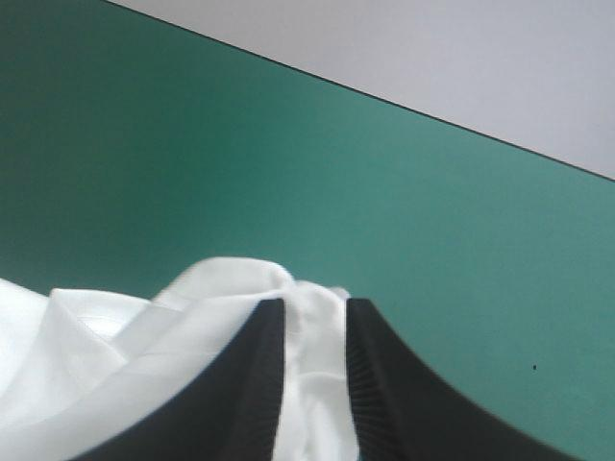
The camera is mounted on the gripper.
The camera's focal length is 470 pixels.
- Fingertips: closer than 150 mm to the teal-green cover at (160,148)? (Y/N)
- N
